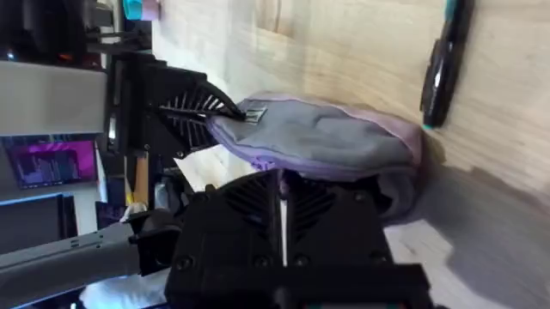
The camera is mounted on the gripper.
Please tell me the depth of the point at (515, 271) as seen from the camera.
18.5 cm
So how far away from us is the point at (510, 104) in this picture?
17.7 cm
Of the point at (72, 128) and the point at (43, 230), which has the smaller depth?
the point at (72, 128)
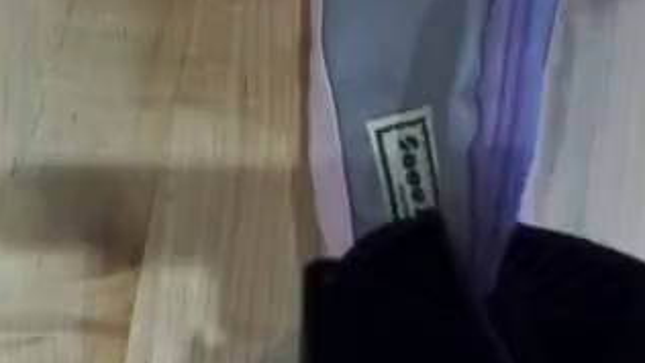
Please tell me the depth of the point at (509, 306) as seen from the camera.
16.0 cm
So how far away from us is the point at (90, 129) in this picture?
25.0 cm
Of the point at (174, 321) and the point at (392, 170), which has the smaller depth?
the point at (392, 170)
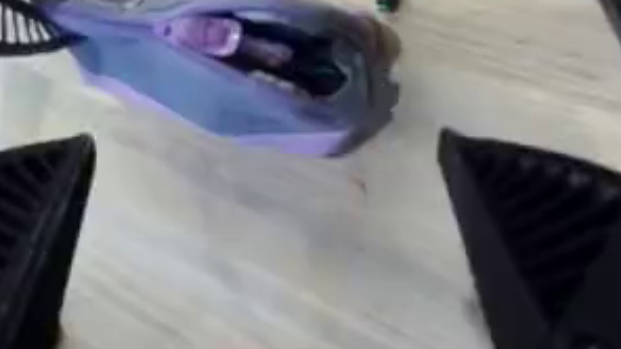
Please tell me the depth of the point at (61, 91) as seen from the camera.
55.4 cm
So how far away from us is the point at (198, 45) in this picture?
36.2 cm
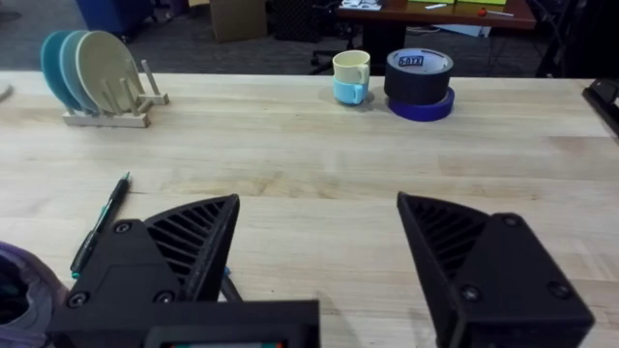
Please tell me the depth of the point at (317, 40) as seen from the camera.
305.8 cm
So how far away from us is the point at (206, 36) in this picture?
325.9 cm
